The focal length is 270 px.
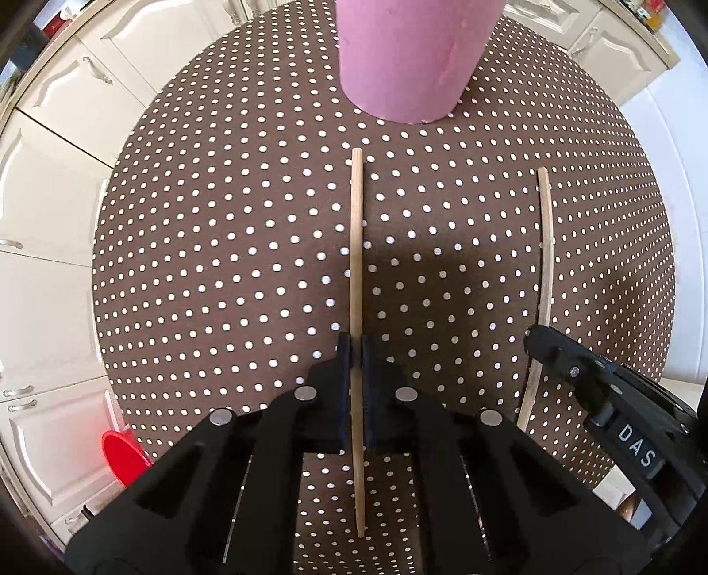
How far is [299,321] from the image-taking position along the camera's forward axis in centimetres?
9.6

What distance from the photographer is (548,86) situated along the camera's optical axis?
0.110 metres

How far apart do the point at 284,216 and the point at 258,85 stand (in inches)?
2.97

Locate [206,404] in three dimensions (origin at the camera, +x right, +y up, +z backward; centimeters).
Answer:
(-6.2, -5.5, -9.2)

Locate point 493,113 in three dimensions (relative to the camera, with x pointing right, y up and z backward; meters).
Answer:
(0.069, 0.080, -0.106)

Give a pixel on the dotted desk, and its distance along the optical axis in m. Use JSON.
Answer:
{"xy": [221, 266], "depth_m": 0.097}

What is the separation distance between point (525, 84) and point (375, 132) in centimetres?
10.9

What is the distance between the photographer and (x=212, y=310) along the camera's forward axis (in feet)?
0.314

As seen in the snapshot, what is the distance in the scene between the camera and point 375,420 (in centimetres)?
6.8

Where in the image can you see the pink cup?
[407, 58]

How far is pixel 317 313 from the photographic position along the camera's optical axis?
96 mm

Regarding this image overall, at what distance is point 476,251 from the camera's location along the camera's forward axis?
0.326 ft

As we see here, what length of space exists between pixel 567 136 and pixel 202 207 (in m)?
0.193

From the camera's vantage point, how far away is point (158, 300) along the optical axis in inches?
3.81

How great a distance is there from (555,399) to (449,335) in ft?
0.241

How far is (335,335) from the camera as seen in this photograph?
0.096 m
